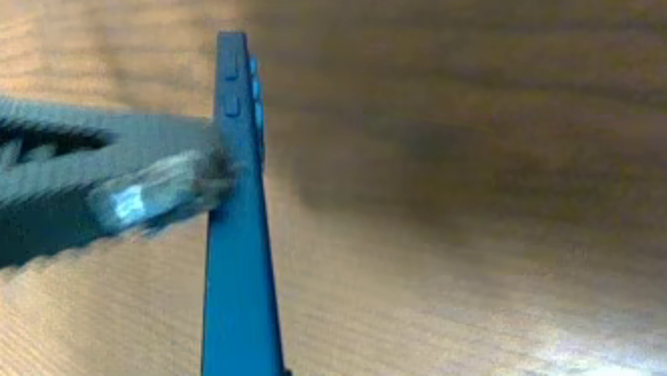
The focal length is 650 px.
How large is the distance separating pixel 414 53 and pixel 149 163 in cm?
13.0

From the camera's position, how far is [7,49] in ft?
1.34

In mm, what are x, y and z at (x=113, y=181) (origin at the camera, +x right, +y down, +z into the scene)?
(-26, -1, 73)

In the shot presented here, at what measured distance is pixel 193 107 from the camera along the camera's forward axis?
0.26 metres

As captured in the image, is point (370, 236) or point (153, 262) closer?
point (370, 236)

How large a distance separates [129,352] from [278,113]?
13.8cm

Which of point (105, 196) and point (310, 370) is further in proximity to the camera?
point (310, 370)

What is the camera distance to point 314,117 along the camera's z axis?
0.22 m

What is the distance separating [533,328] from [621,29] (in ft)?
0.23

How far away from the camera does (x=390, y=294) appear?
194mm

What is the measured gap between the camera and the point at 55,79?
355mm

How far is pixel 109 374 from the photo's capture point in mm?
299

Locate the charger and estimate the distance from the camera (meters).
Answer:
(155,194), 0.074 meters

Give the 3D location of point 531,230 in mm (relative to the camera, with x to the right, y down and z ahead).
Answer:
(47, 11, 169)

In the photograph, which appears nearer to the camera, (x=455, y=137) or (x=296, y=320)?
(x=455, y=137)

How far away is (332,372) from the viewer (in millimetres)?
207

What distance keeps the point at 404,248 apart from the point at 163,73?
145mm

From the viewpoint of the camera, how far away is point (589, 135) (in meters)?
0.16
